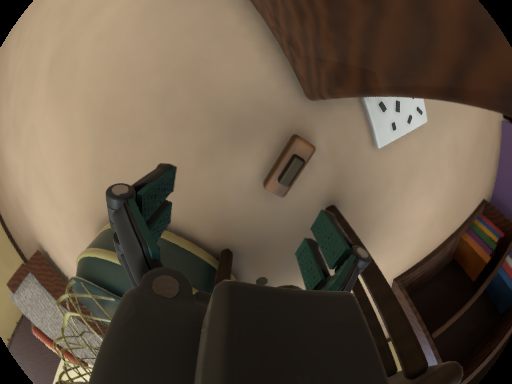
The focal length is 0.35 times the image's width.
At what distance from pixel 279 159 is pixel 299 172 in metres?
0.04

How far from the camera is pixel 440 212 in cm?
42.5

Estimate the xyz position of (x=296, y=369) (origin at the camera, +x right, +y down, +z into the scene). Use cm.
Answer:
(0.5, 2.4, 1.5)

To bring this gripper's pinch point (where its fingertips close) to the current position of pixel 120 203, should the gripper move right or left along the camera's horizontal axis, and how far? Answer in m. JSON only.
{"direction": "left", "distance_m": 0.052}

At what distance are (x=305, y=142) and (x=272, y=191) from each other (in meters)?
0.11

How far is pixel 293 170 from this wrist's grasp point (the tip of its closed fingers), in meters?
0.19

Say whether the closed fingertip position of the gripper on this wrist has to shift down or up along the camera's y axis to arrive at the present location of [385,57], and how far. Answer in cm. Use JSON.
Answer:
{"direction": "up", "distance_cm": 10.7}

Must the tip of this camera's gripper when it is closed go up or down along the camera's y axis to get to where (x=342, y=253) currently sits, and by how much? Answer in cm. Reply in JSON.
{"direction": "down", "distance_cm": 1.8}

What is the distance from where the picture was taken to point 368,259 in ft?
0.28

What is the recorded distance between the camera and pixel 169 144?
31.9 cm

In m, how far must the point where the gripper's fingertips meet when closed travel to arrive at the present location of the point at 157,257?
0.09

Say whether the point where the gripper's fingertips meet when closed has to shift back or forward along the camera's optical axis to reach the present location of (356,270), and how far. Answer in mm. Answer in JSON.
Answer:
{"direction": "back", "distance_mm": 53}

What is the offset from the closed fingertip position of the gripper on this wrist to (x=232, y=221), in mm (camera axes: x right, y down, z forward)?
(-44, 49, 267)

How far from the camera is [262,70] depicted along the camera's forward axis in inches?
10.41

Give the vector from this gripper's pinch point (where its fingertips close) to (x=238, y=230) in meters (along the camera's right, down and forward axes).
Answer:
(-0.032, 0.072, 0.279)

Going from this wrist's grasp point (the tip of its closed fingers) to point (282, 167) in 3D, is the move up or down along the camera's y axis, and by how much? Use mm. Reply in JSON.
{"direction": "up", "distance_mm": 63}

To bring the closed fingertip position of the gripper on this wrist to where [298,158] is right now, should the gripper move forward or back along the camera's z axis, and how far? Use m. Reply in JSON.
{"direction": "forward", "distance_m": 0.156}

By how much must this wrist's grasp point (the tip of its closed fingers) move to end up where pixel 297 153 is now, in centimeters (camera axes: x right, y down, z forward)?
(8.4, -8.8, 17.0)

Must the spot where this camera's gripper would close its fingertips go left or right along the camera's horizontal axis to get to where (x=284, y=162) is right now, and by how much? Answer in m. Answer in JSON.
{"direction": "right", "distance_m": 0.061}

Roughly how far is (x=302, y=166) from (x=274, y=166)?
0.177 ft
